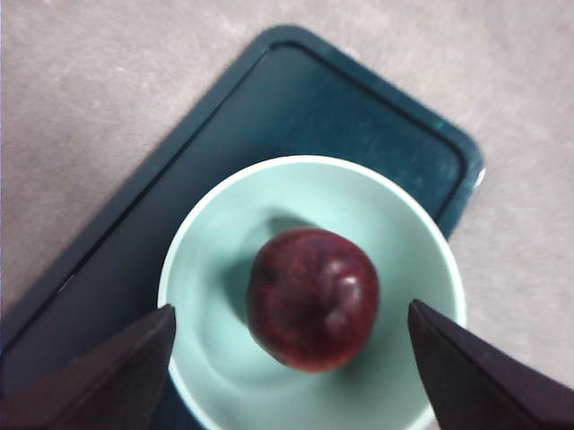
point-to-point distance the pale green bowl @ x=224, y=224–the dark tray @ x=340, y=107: 0.11 m
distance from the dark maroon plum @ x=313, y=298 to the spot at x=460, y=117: 0.18 m
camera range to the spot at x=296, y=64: 0.26 m
